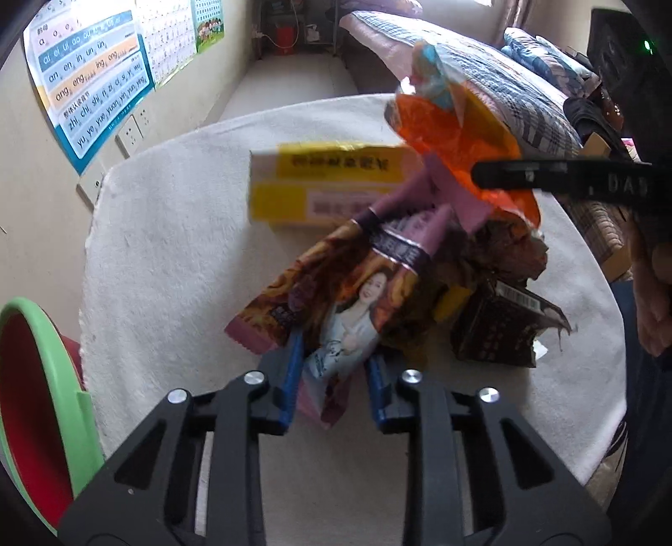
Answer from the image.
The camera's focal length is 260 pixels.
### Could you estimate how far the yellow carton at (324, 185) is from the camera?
14.6 centimeters

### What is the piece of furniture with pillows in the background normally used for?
Sleeping or resting

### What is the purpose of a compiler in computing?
A compiler translates source code written in a programming language into another form, such as machine code, that a computer can execute.

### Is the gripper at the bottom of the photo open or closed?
The gripper is open, with a gap between its two jaws.

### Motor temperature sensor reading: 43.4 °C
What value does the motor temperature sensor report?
The motor temperature sensor reports 43.4 °C.

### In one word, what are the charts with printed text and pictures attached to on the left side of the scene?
Wall

